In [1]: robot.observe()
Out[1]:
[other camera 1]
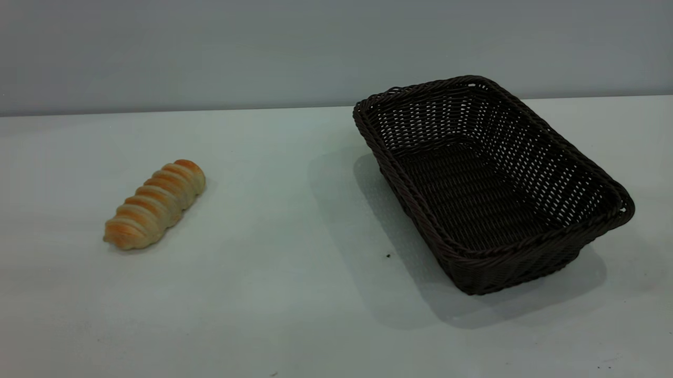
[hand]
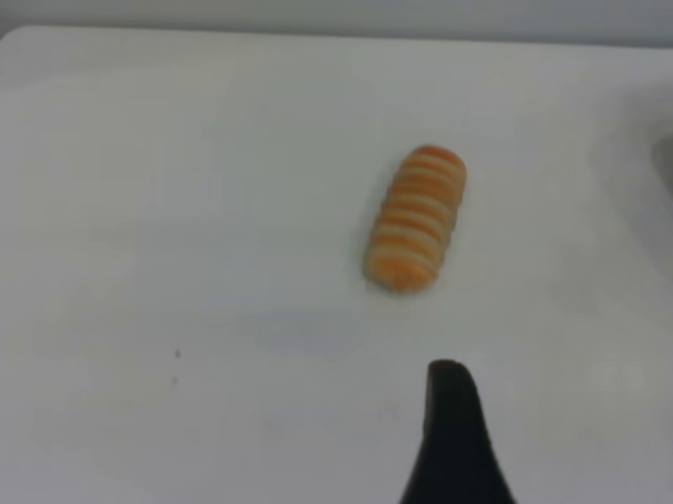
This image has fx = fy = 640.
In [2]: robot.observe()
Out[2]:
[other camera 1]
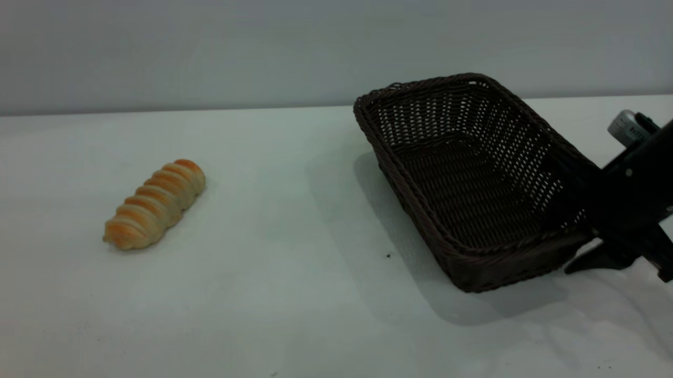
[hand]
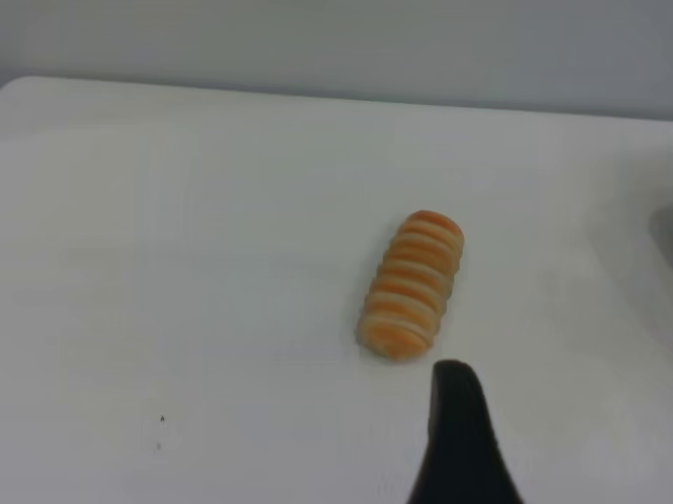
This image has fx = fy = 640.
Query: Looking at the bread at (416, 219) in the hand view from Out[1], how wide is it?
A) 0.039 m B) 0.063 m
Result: B
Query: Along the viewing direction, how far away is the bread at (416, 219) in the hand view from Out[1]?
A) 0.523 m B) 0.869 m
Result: A
